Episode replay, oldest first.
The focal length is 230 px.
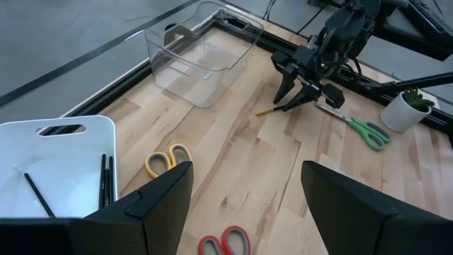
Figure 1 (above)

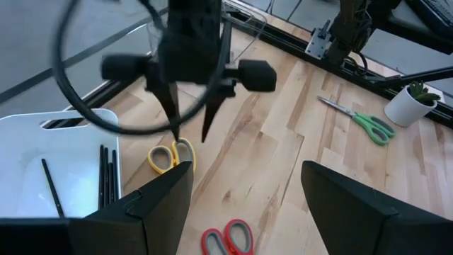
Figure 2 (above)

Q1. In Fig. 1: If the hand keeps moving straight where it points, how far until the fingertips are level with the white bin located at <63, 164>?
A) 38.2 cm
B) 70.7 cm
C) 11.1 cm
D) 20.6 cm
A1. D

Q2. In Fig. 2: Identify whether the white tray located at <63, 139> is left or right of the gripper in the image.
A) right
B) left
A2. B

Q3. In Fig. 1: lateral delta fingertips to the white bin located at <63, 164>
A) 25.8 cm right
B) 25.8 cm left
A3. B

